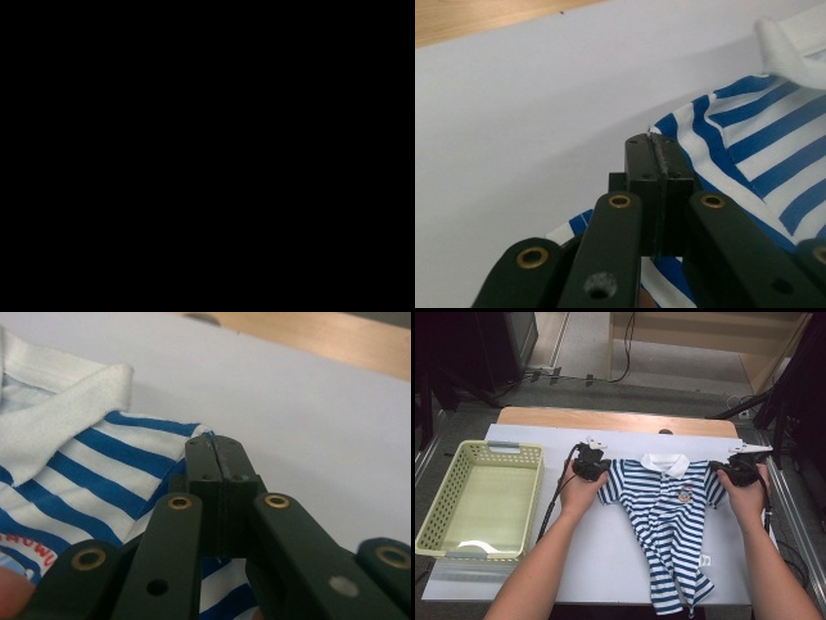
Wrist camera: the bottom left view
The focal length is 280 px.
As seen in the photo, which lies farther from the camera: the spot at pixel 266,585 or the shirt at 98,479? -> the shirt at 98,479
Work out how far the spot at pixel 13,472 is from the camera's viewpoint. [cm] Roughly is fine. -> 15 cm
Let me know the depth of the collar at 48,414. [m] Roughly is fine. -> 0.15 m
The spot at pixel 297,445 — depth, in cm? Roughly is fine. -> 19 cm
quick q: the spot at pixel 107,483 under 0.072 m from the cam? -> no
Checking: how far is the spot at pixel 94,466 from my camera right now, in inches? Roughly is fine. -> 6 in
